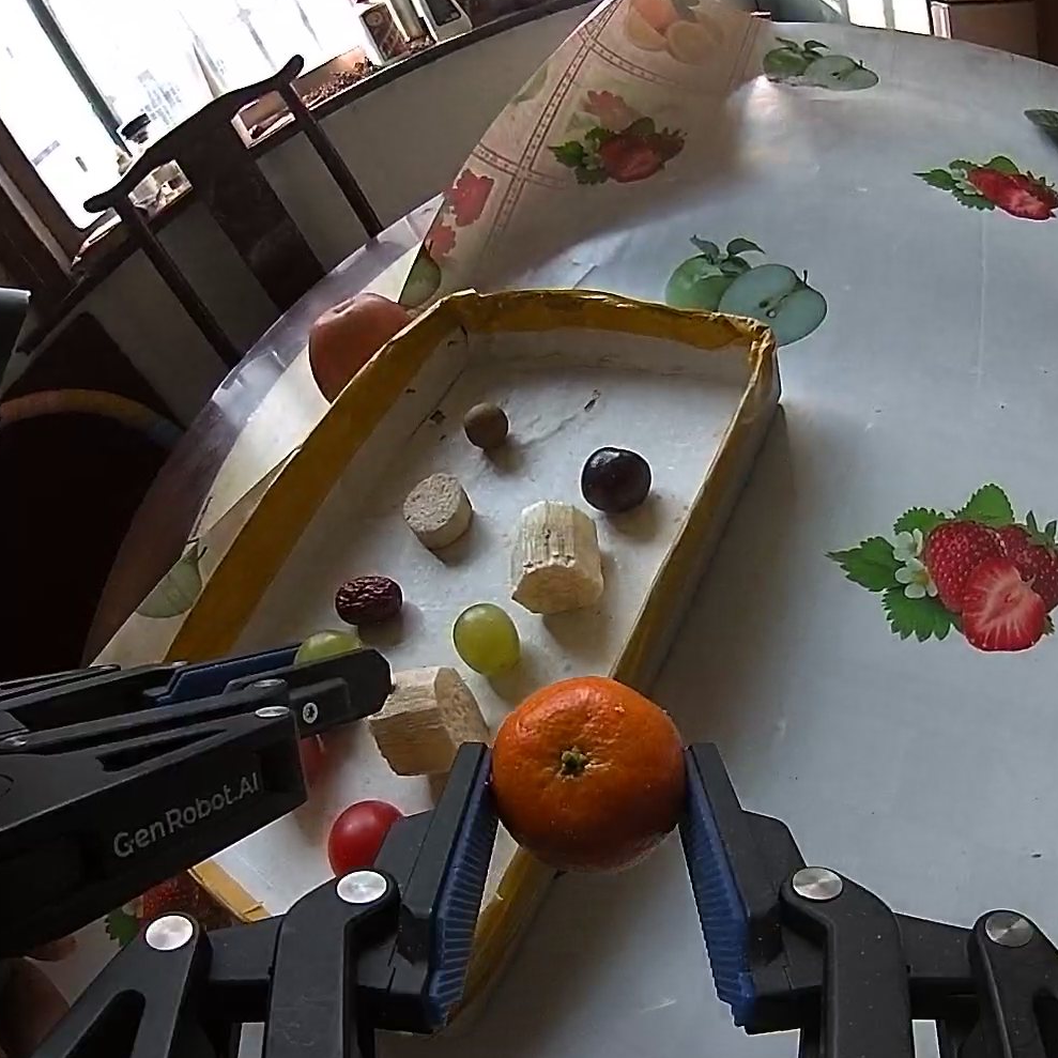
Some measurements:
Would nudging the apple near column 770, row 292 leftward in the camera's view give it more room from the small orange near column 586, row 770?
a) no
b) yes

a) no

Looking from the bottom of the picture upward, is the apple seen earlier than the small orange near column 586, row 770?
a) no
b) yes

a) no

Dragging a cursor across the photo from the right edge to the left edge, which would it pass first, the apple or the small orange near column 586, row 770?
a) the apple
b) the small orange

a) the apple

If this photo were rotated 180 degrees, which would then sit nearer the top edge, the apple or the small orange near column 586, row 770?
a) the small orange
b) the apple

a) the small orange

